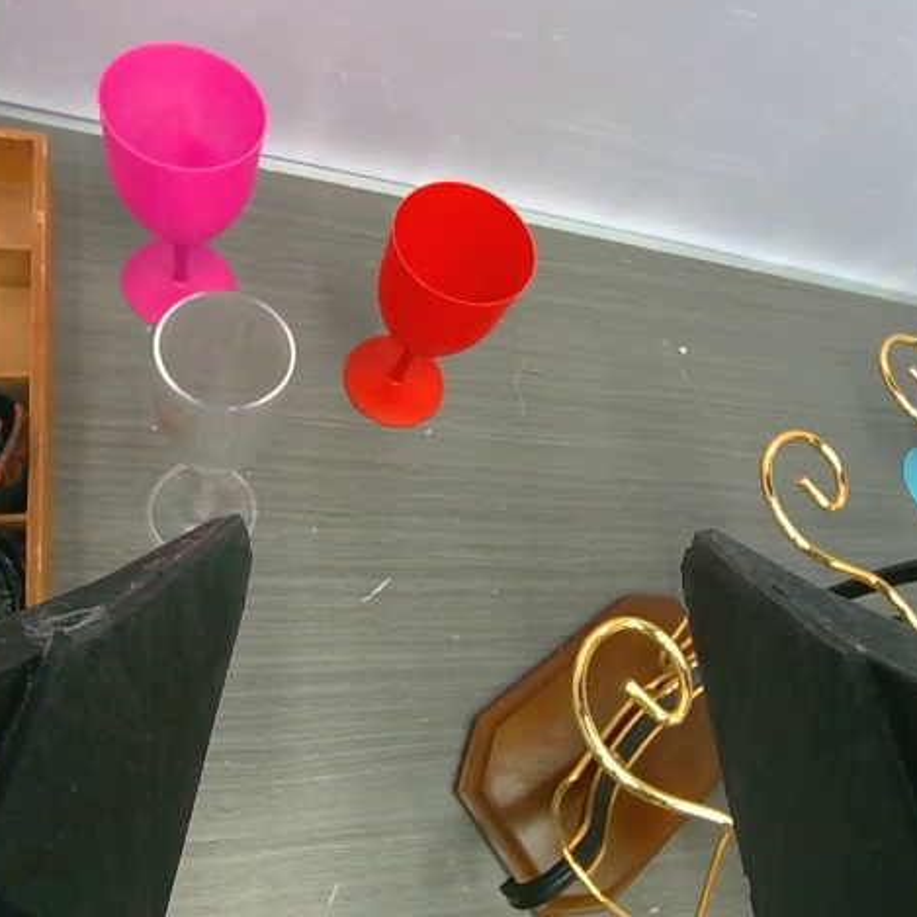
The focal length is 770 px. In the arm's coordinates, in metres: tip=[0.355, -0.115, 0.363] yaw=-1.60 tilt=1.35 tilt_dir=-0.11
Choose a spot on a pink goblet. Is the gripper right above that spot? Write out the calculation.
Pink goblet: pixel (182, 110)
Spot straight below the gripper: (258, 725)
Error right in the image ≈ -0.099 m
Error up in the image ≈ 0.315 m
Image right, in the arm's axes = (cos(yaw), sin(yaw)) = (cos(-1.60), sin(-1.60)) = (-0.029, -1.000)
Image up, in the arm's axes = (-sin(yaw), cos(yaw)) = (1.000, -0.029)
Move = error right × image right + error up × image up = -0.099 × (-0.029, -1.000) + 0.315 × (1.000, -0.029) = (0.318, 0.090) m
Goal = tip + move = (0.355, -0.115) + (0.318, 0.090) = (0.673, -0.025) m
Length of the move = √(0.318² + 0.090²) = 0.330 m
Lined up (within 0.02 m)? 0.330 ≥ 0.02, so no
